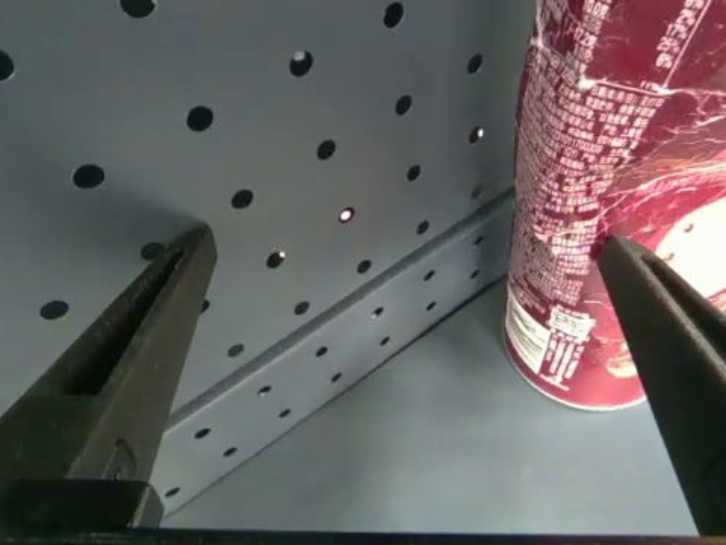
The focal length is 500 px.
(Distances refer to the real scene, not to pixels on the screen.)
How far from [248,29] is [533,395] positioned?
171mm

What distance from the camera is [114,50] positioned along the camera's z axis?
8.0 cm

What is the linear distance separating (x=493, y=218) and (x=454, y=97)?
0.064 m

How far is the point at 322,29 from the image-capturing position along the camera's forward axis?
0.099 meters

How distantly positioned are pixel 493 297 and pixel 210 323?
13.7 cm

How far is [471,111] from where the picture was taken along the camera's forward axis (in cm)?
14.0

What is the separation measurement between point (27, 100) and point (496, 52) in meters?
0.108

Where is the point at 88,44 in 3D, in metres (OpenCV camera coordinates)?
(-0.043, -0.036, 0.078)

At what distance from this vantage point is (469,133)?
0.485 ft

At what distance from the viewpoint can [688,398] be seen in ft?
0.299

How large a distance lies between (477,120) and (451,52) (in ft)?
0.091

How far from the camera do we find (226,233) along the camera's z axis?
0.389 ft

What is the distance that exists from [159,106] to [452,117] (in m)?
0.079

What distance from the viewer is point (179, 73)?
8.8 cm

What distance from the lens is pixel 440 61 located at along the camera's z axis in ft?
0.397

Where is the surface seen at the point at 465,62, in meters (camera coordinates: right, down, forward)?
(0.026, -0.054, 0.127)

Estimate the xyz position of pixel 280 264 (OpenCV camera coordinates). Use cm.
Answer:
(-2.3, -0.2, 13.7)

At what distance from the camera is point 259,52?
0.309ft
